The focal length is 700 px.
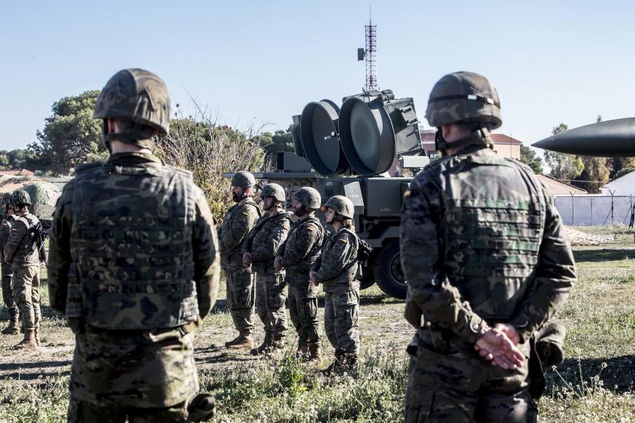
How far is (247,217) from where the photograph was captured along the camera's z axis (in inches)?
299

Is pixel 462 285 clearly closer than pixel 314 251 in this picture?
Yes

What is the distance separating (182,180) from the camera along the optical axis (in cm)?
307

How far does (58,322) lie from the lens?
364 inches

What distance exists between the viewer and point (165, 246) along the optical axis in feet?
9.69

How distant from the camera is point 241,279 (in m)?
7.64

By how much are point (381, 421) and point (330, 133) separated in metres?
8.04

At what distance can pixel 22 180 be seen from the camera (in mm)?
26058

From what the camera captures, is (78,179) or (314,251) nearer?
(78,179)

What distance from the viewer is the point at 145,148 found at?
10.2 ft

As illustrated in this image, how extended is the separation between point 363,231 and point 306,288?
4181 millimetres

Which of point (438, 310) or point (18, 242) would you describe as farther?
point (18, 242)

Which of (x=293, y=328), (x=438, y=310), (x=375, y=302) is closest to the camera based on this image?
(x=438, y=310)

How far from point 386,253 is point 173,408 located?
8081mm

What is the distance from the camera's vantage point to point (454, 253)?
9.06 feet

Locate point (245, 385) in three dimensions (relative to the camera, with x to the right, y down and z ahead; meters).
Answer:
(-0.55, 1.33, 5.31)

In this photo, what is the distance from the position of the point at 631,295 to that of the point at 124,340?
922 cm

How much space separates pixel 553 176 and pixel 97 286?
53483 millimetres

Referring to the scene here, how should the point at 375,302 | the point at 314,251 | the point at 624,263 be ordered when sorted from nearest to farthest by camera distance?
the point at 314,251
the point at 375,302
the point at 624,263

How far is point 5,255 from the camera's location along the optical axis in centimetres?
803

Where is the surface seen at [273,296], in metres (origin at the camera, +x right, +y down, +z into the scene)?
(-0.45, 0.88, 7.21)

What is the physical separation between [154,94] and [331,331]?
363 cm

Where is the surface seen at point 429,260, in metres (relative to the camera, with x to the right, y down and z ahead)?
(0.43, 0.19, 2.69)
